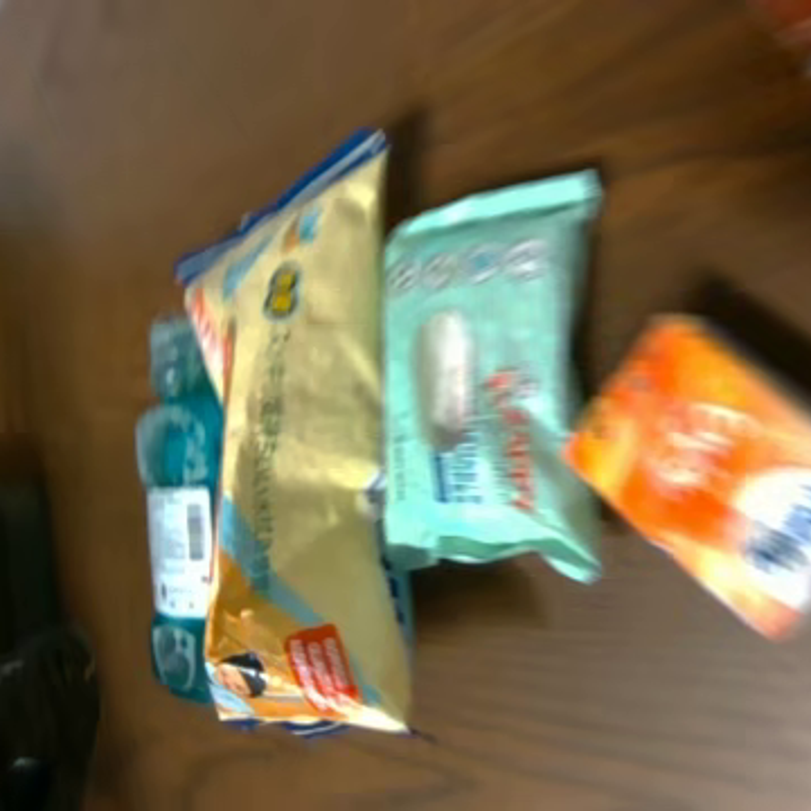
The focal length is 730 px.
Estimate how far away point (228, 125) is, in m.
0.351
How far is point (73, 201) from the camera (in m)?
0.459
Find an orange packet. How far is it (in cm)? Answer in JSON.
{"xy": [724, 465], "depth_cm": 18.0}
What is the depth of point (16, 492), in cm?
48.3
